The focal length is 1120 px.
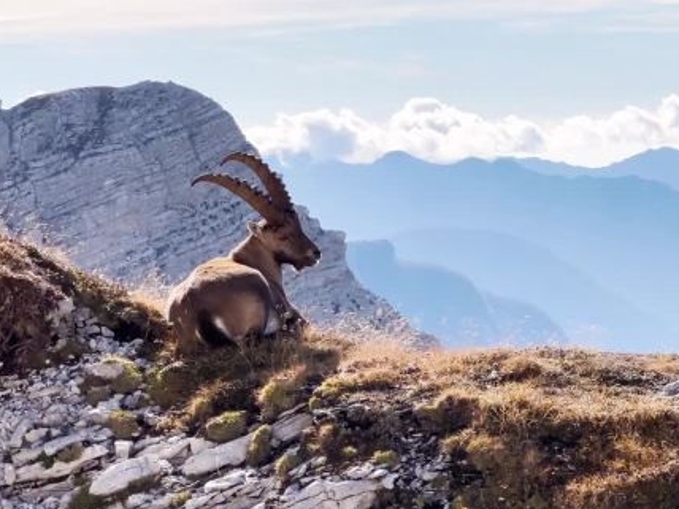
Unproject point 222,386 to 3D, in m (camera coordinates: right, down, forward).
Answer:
(-1.62, 1.84, 15.60)

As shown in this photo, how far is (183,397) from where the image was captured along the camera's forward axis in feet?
52.2

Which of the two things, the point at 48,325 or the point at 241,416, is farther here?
the point at 48,325

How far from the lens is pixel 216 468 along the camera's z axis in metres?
13.9

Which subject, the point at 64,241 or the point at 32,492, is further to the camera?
the point at 64,241

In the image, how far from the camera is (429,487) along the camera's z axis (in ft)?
39.4

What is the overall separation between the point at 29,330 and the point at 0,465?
117 inches

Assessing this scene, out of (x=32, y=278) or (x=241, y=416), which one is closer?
(x=241, y=416)

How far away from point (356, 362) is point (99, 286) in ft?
17.8

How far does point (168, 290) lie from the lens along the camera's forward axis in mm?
20834

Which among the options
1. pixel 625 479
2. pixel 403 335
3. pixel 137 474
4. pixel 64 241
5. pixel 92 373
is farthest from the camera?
pixel 64 241

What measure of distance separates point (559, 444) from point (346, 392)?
3.36m

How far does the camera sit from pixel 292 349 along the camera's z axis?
55.1ft

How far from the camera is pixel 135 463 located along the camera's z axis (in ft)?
46.4

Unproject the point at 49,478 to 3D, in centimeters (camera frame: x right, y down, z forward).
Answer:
(-370, 286, 1436)

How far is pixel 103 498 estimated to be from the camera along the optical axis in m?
13.8

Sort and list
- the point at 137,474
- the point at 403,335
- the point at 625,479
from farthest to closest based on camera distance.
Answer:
the point at 403,335 > the point at 137,474 > the point at 625,479

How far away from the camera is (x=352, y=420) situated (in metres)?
13.7

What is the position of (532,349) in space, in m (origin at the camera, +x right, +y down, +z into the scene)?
(2.85, 1.41, 16.49)

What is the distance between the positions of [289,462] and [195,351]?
4393mm

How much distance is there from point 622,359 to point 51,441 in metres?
8.11

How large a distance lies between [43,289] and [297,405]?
17.3 feet

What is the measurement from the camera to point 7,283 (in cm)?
1736
